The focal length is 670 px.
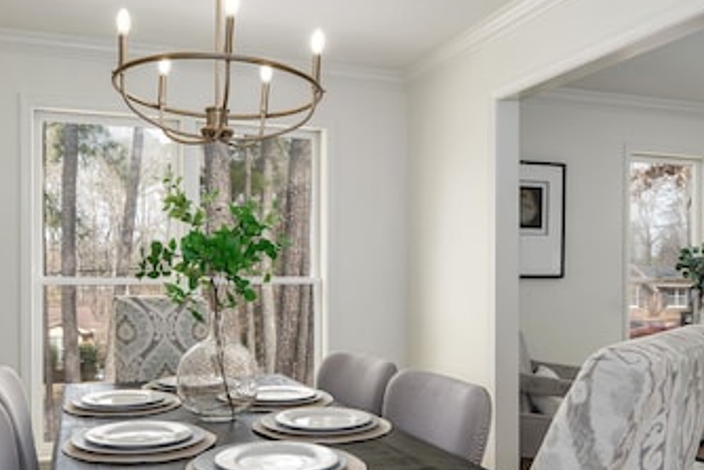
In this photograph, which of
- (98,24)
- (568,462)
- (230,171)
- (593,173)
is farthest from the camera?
(593,173)

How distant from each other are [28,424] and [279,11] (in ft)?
7.13

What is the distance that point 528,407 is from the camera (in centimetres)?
392

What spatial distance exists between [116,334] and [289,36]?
179 cm

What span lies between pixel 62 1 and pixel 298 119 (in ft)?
4.81

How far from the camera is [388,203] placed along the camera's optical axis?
13.8ft

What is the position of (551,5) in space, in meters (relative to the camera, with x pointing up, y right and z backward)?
(1.00, 0.86, -3.16)

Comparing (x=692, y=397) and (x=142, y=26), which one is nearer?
(x=692, y=397)

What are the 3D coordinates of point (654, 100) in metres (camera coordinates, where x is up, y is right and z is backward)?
(0.92, 2.09, -5.06)

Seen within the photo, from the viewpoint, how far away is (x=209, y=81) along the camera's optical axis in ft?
12.5

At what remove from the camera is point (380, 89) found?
424cm

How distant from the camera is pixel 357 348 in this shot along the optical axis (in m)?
4.05

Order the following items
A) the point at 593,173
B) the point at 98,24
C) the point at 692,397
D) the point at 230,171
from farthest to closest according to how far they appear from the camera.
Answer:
1. the point at 593,173
2. the point at 230,171
3. the point at 98,24
4. the point at 692,397

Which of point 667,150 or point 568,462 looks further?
point 667,150

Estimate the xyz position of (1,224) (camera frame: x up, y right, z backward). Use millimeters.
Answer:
(55, -1825, -3323)

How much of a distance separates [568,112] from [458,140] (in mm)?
1437

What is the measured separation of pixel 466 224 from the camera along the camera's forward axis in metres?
3.67

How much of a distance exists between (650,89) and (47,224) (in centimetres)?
396

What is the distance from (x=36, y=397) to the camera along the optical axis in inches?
134

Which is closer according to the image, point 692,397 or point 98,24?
point 692,397

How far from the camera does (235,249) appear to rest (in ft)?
5.95

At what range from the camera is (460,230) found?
12.2 feet

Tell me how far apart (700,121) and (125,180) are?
4.16m
